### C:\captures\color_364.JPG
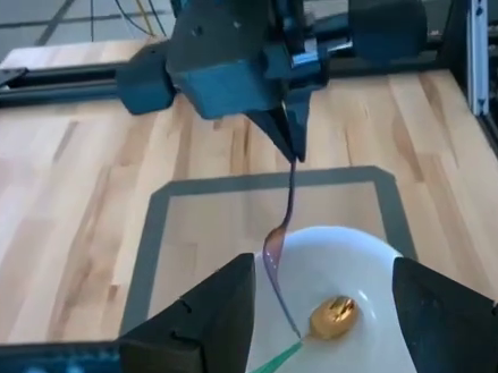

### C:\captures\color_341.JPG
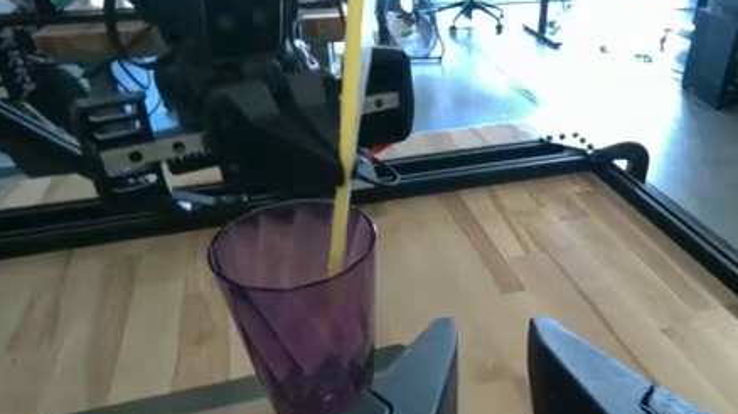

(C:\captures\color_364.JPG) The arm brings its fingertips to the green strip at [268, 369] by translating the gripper 0.03 metres left, 0.14 metres down and 0.10 metres forward.
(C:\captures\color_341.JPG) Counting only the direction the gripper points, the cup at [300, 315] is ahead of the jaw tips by 0.15 metres.
